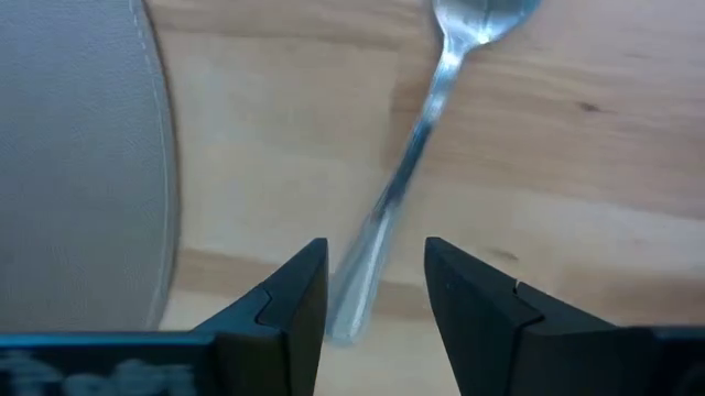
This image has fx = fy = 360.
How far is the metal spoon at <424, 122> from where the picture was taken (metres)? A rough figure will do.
0.13

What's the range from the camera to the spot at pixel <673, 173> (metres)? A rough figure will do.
0.13

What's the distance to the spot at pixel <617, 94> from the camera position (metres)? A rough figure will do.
0.12

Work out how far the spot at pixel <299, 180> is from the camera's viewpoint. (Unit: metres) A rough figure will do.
0.14

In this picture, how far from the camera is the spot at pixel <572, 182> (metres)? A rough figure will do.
0.13

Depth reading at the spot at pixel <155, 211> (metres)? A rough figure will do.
0.14

